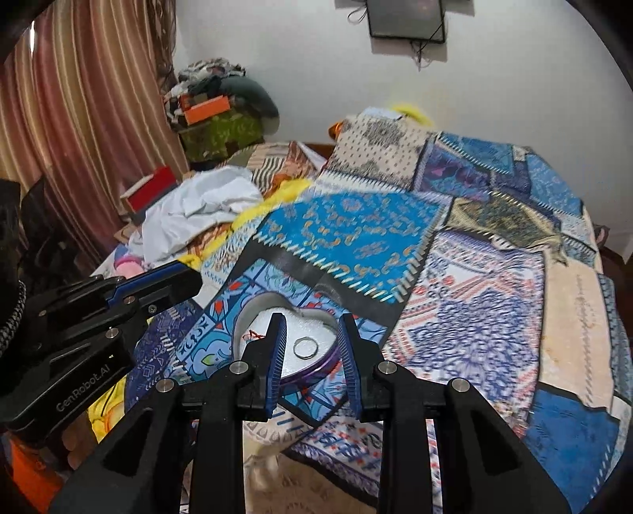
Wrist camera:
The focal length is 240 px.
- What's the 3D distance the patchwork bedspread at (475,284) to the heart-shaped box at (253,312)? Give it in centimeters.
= 24.4
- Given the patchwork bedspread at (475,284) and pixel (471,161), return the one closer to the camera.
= patchwork bedspread at (475,284)
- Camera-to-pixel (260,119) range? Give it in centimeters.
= 154.1
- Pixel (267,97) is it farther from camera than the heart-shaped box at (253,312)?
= Yes.
